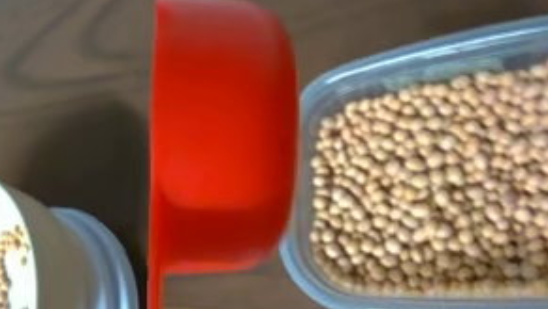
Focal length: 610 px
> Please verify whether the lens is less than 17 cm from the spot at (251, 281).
No.
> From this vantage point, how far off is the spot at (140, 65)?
45.1 cm.
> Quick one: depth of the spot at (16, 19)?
53.0 cm.
